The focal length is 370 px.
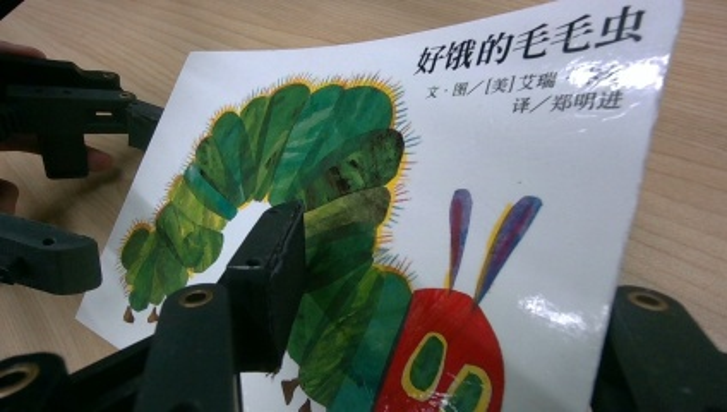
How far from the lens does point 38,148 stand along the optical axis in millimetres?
192

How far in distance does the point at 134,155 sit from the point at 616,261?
0.807 ft

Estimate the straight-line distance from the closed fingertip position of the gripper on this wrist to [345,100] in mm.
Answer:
45

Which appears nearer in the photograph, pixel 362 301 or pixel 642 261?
pixel 362 301

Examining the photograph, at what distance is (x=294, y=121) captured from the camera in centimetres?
14.1

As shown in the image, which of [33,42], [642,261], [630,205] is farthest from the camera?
[33,42]

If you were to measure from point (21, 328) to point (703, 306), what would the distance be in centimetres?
28.8

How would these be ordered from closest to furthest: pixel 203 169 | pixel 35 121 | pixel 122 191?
pixel 203 169
pixel 35 121
pixel 122 191

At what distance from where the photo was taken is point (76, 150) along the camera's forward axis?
191 mm

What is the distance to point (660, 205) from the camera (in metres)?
0.123

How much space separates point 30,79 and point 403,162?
19.2 centimetres

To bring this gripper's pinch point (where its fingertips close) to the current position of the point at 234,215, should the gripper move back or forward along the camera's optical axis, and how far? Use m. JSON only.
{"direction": "forward", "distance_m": 0.021}

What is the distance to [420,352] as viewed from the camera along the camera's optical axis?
93mm

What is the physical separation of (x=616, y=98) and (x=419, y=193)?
53mm

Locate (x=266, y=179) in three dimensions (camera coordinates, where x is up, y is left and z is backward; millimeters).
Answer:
(9, 35, -134)

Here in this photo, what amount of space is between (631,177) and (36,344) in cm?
25.3

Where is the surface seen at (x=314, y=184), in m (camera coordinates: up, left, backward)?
(0.006, 0.014, -0.108)

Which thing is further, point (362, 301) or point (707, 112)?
point (707, 112)

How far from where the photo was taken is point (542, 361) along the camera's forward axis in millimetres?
67

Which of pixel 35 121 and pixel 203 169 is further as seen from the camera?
pixel 35 121

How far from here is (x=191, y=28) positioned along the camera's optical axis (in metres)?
0.270

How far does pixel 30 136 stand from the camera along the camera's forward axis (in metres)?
0.189

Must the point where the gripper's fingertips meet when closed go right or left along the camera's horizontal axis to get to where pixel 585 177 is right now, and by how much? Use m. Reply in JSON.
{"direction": "right", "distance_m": 0.044}

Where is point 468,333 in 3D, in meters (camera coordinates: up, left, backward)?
(-0.031, -0.025, -0.089)

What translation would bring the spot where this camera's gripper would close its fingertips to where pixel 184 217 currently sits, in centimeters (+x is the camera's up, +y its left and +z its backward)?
(0.2, 7.9, -3.4)

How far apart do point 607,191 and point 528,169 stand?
0.058 ft

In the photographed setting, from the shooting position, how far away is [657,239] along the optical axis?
0.391ft
